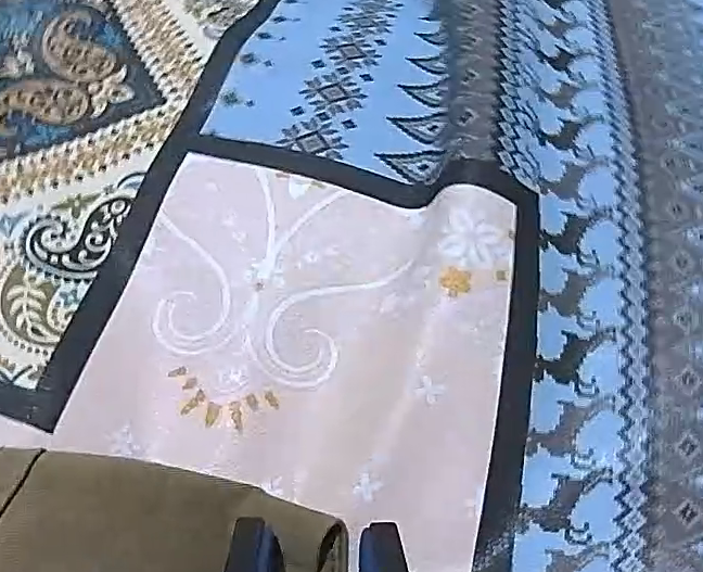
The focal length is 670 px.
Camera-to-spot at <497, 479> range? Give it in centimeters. Approximately 11.6cm
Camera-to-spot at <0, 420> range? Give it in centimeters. Approximately 11.5cm
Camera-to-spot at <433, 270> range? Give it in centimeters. Approximately 14.0cm
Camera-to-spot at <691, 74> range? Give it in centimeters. Approximately 17.6cm
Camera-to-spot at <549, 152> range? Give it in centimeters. Approximately 15.8cm
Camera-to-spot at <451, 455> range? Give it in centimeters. Approximately 11.8cm
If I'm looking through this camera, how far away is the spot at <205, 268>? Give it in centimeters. Approximately 14.3cm
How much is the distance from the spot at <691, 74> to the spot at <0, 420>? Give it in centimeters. Approximately 20.1cm
